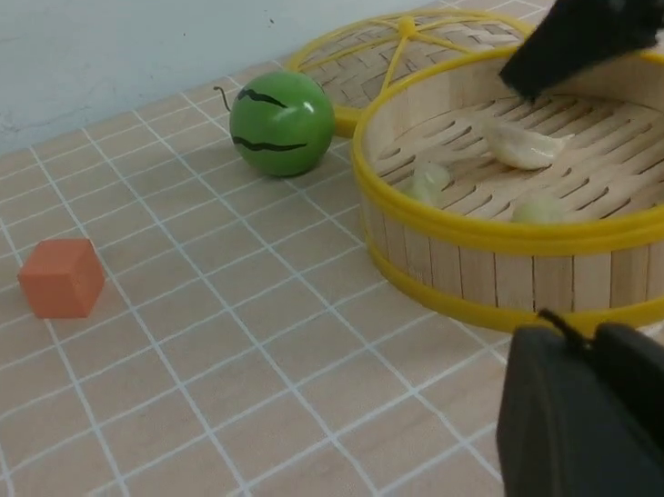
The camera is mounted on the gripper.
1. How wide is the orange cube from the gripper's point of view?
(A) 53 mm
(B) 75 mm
A
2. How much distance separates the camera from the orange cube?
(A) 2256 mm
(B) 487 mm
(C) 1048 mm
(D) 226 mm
B
